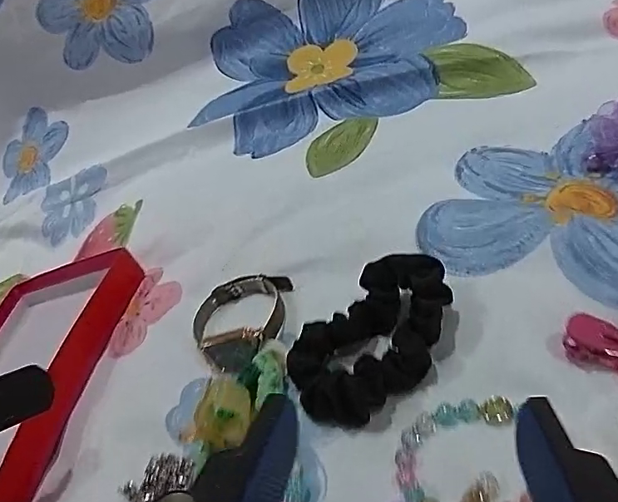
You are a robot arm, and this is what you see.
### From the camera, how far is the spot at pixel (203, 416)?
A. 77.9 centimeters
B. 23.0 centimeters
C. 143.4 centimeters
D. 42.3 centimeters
B.

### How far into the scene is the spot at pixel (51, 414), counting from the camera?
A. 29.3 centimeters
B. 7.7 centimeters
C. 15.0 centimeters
A.

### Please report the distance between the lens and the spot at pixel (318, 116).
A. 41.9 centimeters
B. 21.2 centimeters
A.

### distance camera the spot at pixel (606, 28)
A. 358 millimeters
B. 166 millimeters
A.

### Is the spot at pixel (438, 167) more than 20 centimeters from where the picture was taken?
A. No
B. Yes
B.

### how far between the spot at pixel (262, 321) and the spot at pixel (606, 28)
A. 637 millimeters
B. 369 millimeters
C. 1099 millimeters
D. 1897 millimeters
B.

